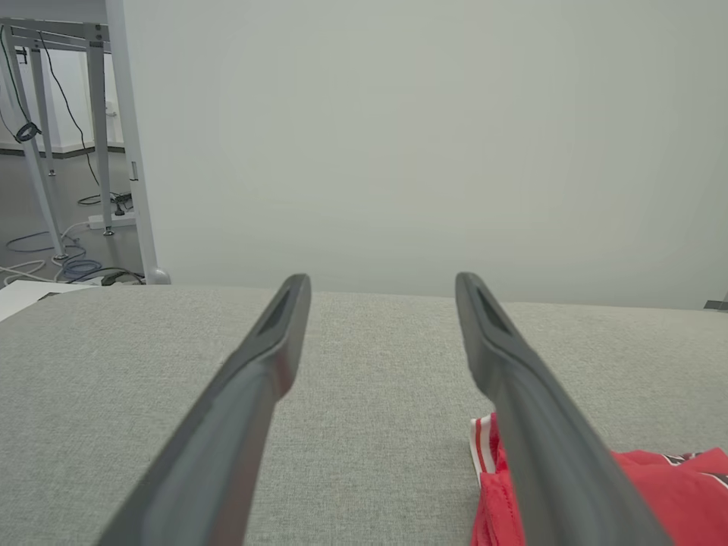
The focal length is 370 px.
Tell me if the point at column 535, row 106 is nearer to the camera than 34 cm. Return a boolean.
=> False
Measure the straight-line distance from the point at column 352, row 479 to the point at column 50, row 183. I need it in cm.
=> About 263.4 cm.
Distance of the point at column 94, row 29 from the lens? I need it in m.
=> About 1.113 m.
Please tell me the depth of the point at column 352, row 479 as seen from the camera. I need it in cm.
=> About 25.3 cm.
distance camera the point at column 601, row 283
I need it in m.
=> About 0.742 m.
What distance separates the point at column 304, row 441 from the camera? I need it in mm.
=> About 276 mm.
